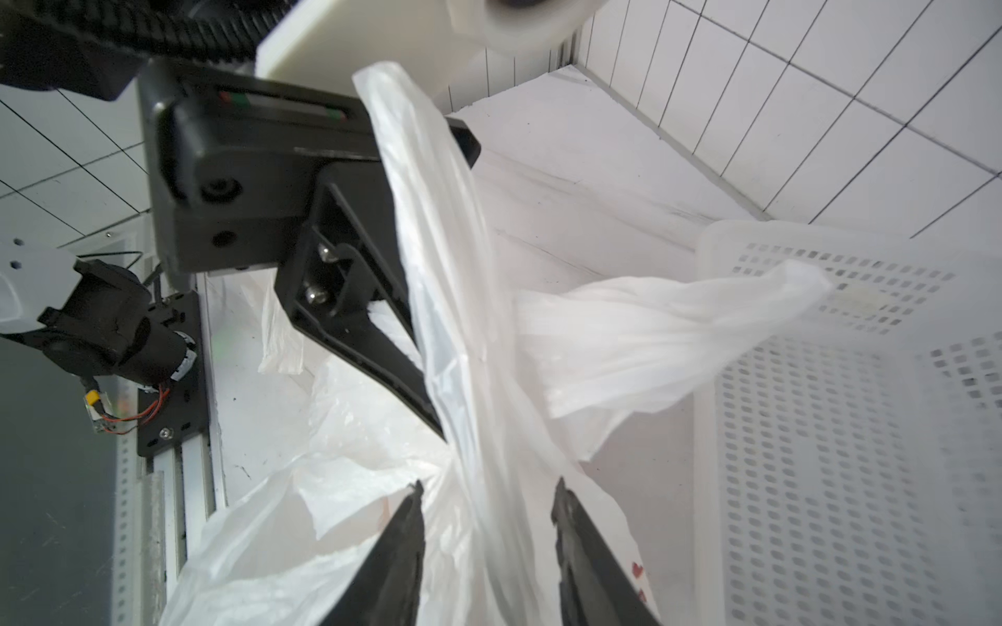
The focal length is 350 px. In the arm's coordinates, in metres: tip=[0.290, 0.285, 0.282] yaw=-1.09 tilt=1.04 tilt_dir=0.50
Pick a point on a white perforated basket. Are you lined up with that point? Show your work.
White perforated basket: pixel (850, 420)
Spot straight below the gripper: (489, 512)
Error right in the image ≈ 0.355 m
Error up in the image ≈ 0.099 m
Image right, in the arm's axes = (cos(yaw), sin(yaw)) = (cos(-1.09), sin(-1.09)) = (0.462, -0.887)
Image up, in the arm's axes = (-sin(yaw), cos(yaw)) = (0.887, 0.462)
Move = error right × image right + error up × image up = 0.355 × (0.462, -0.887) + 0.099 × (0.887, 0.462) = (0.252, -0.269) m
Target = tip + move = (0.290, 0.285) + (0.252, -0.269) = (0.542, 0.016) m
Length of the move = √(0.252² + (-0.269)²) = 0.369 m
Lined up (within 0.02 m)? 0.369 ≥ 0.02, so no
